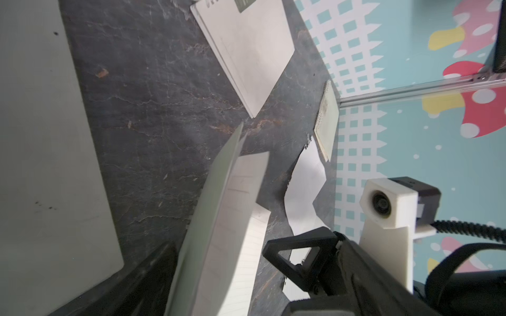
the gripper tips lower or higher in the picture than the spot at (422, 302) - higher
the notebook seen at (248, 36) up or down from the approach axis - up
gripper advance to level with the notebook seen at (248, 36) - 25.1 cm
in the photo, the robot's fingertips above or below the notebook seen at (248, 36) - below
